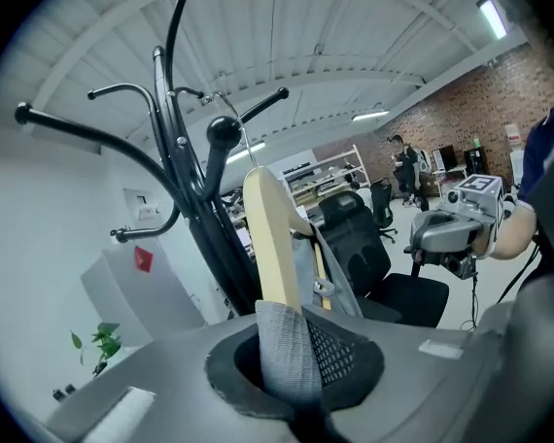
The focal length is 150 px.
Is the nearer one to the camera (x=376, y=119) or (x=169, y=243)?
(x=169, y=243)

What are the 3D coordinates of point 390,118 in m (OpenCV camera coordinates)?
(3.121, -2.949, 2.970)

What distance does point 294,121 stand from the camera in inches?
112.65

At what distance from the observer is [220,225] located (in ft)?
0.56

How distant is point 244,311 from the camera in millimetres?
173

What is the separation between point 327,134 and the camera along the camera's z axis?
3551 mm

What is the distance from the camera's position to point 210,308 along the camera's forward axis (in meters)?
1.68

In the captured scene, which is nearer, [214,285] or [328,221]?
[328,221]

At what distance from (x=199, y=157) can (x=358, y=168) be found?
3534mm

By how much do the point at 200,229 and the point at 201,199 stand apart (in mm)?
35

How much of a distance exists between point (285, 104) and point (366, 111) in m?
2.72

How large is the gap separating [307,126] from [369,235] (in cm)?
320.6

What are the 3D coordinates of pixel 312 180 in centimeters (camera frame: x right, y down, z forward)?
(80.6, -95.2, 323.8)

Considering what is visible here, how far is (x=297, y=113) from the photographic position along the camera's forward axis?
8.333ft

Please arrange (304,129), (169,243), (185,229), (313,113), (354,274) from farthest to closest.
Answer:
(304,129) > (313,113) > (185,229) > (169,243) > (354,274)

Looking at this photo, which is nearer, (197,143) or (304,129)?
(197,143)

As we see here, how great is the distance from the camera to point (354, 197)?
34.28 inches

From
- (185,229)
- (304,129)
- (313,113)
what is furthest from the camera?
(304,129)

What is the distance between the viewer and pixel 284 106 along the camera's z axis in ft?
7.18

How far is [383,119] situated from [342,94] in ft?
7.00

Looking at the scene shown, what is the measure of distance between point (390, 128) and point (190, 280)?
5.82 m

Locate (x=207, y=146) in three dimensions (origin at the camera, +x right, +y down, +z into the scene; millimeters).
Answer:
(-1287, -1395, 2424)

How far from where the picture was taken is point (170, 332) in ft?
2.27
